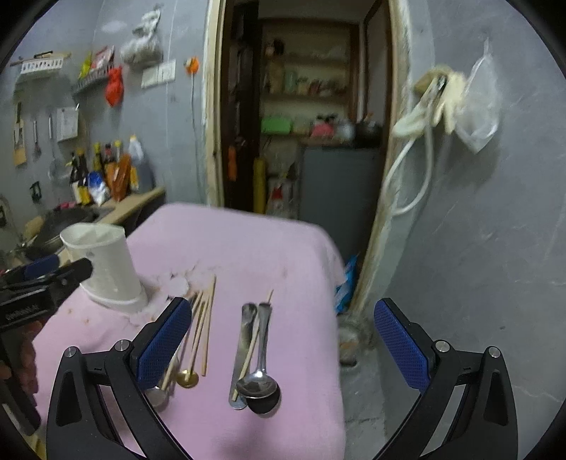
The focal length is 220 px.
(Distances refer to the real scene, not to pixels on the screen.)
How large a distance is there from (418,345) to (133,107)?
1102mm

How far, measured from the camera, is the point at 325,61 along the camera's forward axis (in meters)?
1.468

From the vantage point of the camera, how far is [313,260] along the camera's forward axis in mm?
422

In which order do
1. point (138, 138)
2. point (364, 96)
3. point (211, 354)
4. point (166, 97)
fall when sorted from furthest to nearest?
1. point (364, 96)
2. point (138, 138)
3. point (166, 97)
4. point (211, 354)

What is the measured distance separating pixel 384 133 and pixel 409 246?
0.482 meters

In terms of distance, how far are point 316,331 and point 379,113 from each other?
1432 millimetres

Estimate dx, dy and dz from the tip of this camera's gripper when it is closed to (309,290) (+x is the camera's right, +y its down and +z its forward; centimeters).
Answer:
(4.6, 5.2, 22.1)

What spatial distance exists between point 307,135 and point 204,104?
1321 millimetres

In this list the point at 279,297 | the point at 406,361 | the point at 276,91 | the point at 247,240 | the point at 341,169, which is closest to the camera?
the point at 406,361

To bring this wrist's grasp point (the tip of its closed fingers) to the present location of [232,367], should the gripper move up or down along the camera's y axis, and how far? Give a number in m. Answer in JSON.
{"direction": "down", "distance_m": 0.123}

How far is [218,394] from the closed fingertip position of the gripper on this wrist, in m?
0.172

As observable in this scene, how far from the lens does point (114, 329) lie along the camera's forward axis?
0.242m

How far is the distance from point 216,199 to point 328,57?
169.6 cm

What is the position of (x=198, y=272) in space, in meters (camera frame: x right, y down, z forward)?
(-0.152, 0.066, 0.380)

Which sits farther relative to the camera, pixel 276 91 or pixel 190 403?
pixel 276 91

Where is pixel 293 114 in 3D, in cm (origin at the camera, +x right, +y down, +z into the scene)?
(12.0, -113.9, 181.1)

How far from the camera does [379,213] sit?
84.6cm

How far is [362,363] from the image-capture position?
2.870 ft

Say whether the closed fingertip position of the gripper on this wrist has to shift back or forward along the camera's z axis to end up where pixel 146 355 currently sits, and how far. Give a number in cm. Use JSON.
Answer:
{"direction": "back", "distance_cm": 6.9}

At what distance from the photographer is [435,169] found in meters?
0.596

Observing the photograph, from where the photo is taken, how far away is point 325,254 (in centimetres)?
47.1

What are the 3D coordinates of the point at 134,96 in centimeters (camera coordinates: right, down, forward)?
(-63.5, -60.9, 63.6)

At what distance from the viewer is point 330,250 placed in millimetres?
558

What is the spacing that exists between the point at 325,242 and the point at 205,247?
284mm

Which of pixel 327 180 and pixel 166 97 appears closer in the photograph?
pixel 166 97

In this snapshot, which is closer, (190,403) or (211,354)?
(190,403)

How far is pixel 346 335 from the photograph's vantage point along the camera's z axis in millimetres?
997
